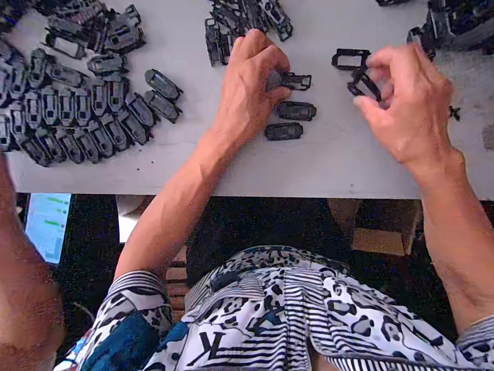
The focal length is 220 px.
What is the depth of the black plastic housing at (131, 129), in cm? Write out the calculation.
Edges: (120, 111), (145, 143)
Actual span ≈ 5.5 cm
Span in pixels = sqrt((145 - 120)^2 + (143 - 111)^2) = 41 px
Depth = focal length * actual span / span in pixels = 220 * 5.5 / 41 = 29.5 cm
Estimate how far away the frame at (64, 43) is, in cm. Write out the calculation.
Edges: (44, 35), (86, 56)
Actual span ≈ 6.2 cm
Span in pixels = sqrt((86 - 44)^2 + (56 - 35)^2) = 47 px
Depth = focal length * actual span / span in pixels = 220 * 6.2 / 47 = 29.0 cm
